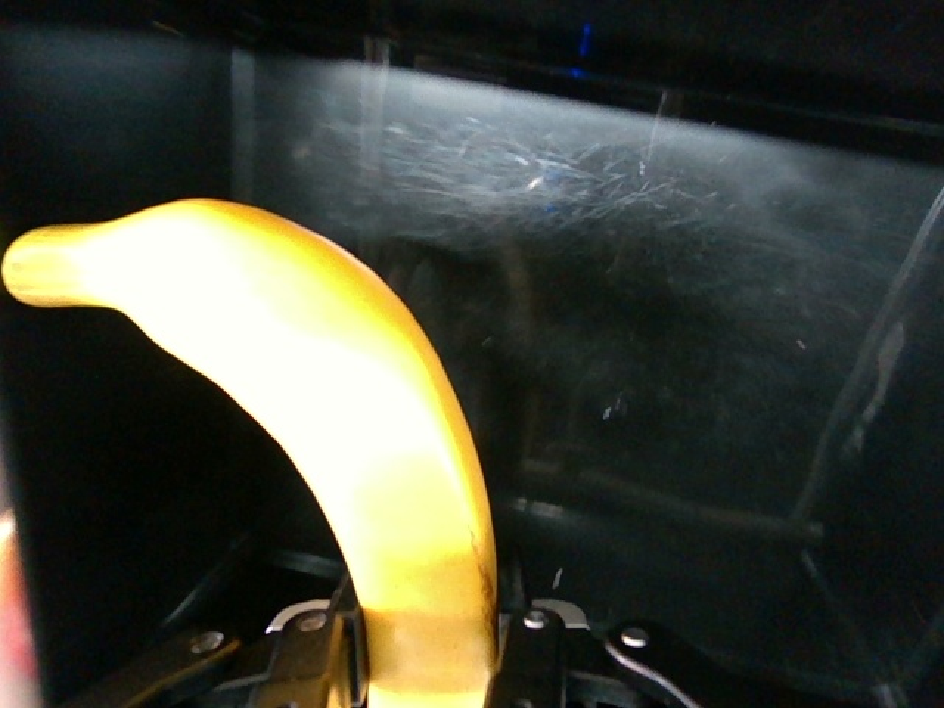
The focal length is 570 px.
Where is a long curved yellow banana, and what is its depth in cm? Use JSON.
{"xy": [244, 294], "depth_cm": 9.7}
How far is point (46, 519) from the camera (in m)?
0.142
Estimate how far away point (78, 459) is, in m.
0.149
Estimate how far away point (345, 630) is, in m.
0.118
